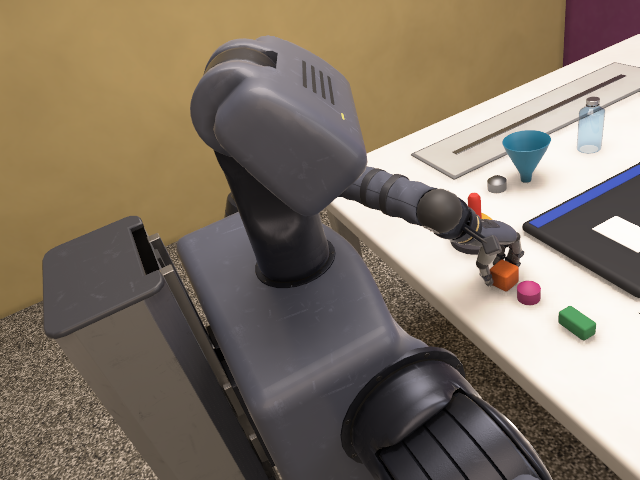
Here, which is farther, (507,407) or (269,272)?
(507,407)

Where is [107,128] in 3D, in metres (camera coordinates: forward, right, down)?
(2.411, -0.983, -0.516)

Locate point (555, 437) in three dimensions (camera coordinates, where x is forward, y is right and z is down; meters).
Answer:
(1.494, 0.675, 0.566)

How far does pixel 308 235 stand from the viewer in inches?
18.30

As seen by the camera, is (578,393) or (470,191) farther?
(470,191)

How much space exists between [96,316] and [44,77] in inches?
87.51

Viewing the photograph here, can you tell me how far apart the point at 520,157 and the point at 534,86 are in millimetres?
613

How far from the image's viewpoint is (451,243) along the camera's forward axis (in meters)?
1.115

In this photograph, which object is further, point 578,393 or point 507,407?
point 507,407

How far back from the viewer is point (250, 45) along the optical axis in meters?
0.414

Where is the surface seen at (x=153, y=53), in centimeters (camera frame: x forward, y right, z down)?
(235.2, -75.1, -84.1)

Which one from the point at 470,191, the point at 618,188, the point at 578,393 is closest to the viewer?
the point at 578,393

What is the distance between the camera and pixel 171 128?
253.8 cm

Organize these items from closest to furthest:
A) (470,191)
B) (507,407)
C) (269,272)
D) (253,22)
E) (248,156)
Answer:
(248,156) → (269,272) → (470,191) → (507,407) → (253,22)

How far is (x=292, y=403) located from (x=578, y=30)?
3.570m

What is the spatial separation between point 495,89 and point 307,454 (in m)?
3.288

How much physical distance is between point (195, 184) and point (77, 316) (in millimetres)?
2416

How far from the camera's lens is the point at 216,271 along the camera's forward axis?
1.730 feet

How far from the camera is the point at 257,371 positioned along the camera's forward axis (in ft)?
1.337

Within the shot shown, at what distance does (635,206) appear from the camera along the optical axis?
1.049 metres

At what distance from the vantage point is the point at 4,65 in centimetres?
213.1

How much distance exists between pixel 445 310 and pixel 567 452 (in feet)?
2.583

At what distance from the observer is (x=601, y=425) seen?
2.395 ft
